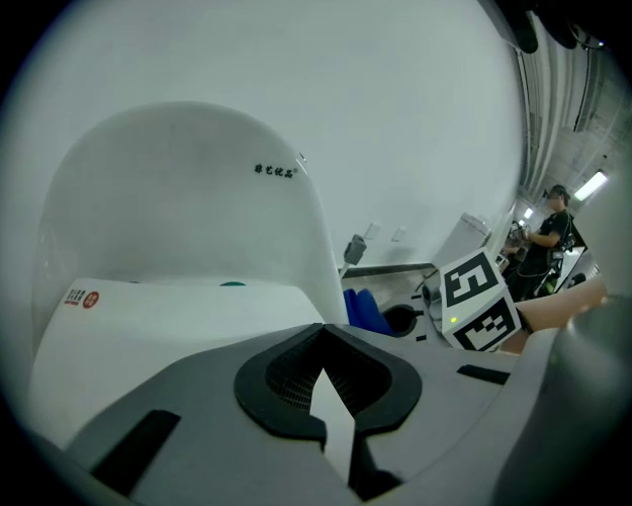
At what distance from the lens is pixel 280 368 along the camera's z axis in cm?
6.4

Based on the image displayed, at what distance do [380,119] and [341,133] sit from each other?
179 mm

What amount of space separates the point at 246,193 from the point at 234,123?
0.08 meters

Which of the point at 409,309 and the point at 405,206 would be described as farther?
the point at 405,206

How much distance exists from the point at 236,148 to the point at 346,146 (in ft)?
1.52

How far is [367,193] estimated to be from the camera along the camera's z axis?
0.63 metres

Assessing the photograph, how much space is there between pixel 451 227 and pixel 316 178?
133.8 centimetres

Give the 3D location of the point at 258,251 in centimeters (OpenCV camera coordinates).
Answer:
(-7.3, -0.2, 18.6)

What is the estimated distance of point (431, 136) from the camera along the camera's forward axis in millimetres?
519

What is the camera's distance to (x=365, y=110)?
40.0 cm

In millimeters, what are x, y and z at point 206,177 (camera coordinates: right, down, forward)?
(-123, -84, 140)

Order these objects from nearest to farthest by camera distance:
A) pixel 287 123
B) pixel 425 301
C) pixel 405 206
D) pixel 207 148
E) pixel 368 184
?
1. pixel 207 148
2. pixel 425 301
3. pixel 287 123
4. pixel 368 184
5. pixel 405 206

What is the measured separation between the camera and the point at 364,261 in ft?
3.04

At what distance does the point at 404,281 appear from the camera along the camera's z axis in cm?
119.1

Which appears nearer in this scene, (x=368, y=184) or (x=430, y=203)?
(x=368, y=184)

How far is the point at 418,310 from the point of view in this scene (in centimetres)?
16.8

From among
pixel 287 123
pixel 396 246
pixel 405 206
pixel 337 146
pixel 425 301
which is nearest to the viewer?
pixel 425 301

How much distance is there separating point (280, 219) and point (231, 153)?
0.10m

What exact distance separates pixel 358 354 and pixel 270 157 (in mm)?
198

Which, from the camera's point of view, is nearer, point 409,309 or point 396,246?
point 409,309

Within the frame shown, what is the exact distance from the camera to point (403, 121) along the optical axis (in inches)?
17.85

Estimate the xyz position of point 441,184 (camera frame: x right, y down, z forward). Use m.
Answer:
(0.778, -0.422, 0.737)

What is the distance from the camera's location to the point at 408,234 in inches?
35.84
